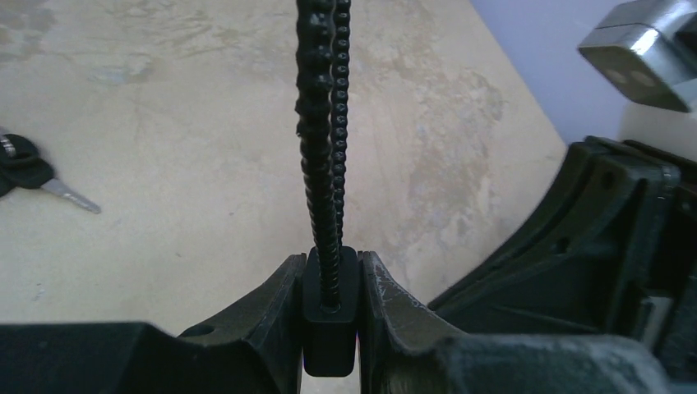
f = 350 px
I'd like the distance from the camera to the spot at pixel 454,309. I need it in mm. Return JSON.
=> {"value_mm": 180}
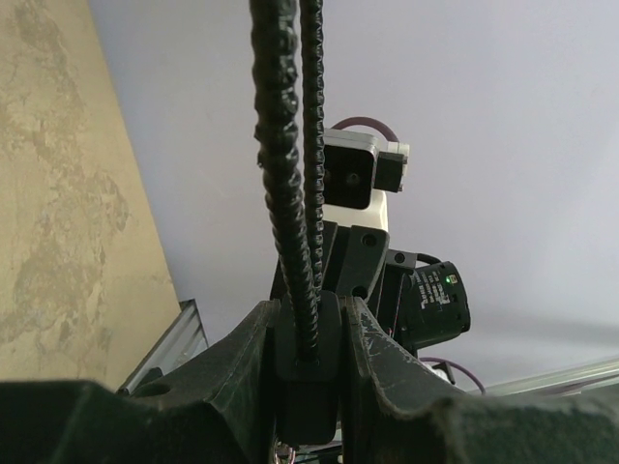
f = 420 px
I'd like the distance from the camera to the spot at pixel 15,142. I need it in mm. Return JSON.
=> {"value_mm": 405}
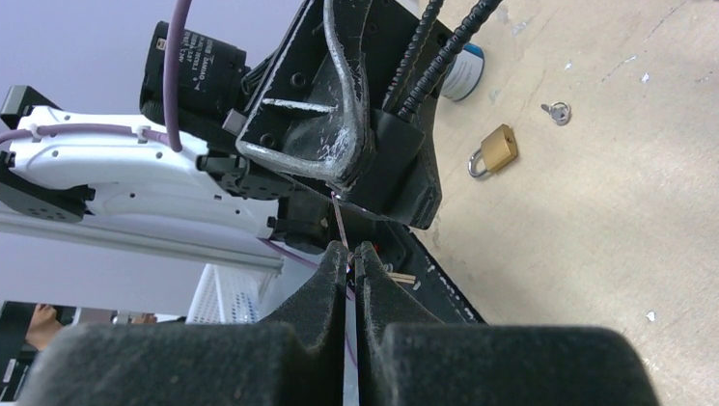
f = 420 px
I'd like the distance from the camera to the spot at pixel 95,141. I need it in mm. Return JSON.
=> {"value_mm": 345}
